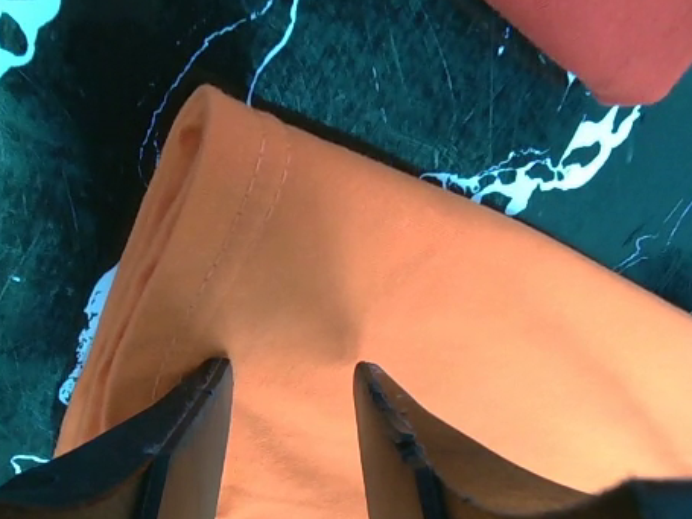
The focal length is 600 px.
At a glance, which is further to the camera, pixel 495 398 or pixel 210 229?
pixel 495 398

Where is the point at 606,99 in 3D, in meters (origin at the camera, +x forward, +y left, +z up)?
(0.141, -0.058, 0.036)

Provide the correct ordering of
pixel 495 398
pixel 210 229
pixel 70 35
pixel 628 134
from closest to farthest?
pixel 70 35 < pixel 210 229 < pixel 628 134 < pixel 495 398

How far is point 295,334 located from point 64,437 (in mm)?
62

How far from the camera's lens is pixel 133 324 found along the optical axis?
0.125 meters

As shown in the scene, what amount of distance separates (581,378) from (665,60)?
0.107 metres

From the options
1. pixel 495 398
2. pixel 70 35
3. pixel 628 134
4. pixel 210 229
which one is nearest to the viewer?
pixel 70 35

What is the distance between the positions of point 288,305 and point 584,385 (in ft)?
0.381

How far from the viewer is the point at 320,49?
0.396 ft

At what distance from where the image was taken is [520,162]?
15.4 centimetres

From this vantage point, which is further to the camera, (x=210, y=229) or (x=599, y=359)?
(x=599, y=359)

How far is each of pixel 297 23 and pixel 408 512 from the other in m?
0.090

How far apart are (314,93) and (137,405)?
81mm

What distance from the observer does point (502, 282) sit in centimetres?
16.6

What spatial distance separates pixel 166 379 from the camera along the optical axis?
0.446 ft

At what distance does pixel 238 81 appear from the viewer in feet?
0.385

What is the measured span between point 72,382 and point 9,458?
2.7 cm

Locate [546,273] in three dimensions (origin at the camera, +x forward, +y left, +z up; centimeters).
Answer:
(17.0, -5.6, -0.4)

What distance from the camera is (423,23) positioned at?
127 millimetres

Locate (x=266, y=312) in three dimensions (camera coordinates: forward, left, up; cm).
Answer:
(14.1, 1.9, -1.3)

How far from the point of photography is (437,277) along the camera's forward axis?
0.156 metres

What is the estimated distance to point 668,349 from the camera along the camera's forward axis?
0.211 m

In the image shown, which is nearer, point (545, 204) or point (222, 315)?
point (222, 315)
